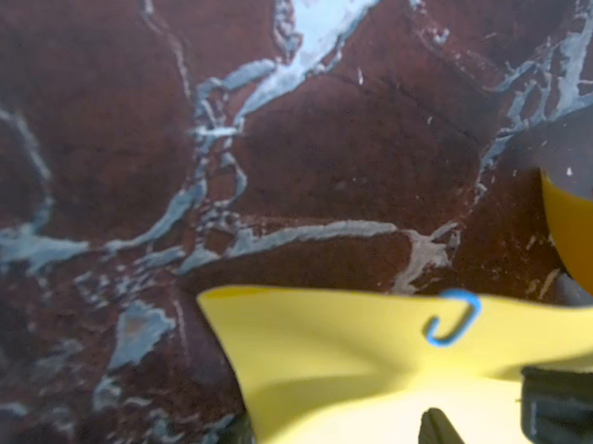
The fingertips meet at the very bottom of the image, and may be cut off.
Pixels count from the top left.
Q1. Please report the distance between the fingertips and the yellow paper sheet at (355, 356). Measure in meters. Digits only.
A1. 0.015

